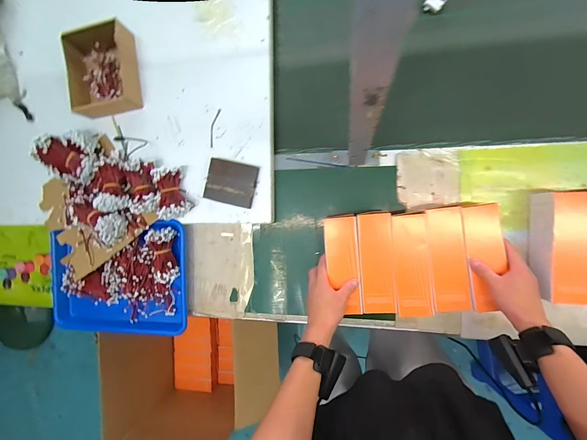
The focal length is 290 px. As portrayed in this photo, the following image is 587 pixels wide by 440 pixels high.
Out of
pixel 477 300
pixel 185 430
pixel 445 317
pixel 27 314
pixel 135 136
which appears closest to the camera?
pixel 477 300

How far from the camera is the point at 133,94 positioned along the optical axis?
0.596m

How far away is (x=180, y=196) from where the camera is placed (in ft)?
1.932

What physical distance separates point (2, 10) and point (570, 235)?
1211mm

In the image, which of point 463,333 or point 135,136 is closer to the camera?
point 463,333

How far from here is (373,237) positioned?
512 mm

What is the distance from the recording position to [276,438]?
33.5 cm

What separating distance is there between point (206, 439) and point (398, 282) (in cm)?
132.9

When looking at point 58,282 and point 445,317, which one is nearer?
point 445,317

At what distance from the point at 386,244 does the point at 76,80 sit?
0.699 metres

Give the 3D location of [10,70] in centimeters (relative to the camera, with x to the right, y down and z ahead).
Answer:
(-61.9, -32.7, 63.8)

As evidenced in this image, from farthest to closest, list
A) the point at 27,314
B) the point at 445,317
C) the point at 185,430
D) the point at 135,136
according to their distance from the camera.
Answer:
the point at 27,314 → the point at 185,430 → the point at 135,136 → the point at 445,317

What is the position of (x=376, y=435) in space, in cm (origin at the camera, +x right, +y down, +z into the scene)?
(10.7, 27.9, 37.8)

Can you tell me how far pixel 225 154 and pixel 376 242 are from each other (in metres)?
0.338

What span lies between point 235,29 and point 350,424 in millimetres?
713

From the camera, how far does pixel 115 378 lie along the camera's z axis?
1.028 meters

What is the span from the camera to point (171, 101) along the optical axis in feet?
2.003

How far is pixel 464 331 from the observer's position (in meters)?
0.558

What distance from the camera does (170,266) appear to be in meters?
0.594

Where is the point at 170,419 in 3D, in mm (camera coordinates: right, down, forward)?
(-525, 851, 1246)

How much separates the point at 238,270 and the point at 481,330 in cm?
48.0

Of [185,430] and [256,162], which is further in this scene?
[185,430]

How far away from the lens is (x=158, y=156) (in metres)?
0.609
